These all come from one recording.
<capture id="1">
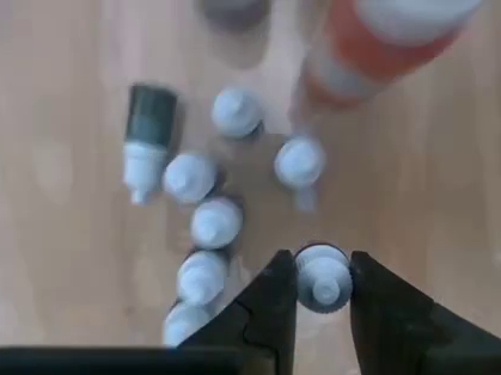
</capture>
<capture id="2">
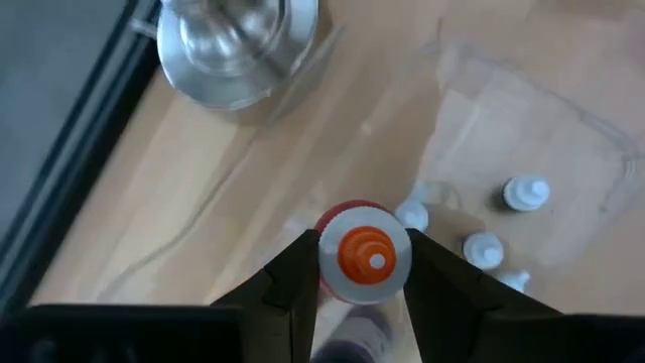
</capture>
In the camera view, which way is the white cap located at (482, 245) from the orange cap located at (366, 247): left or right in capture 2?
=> right
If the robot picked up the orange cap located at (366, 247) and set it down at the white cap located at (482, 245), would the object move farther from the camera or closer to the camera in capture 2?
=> farther
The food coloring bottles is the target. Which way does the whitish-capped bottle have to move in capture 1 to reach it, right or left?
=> left
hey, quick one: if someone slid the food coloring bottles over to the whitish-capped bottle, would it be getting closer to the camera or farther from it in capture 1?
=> closer
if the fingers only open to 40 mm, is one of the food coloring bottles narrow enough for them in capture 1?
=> yes
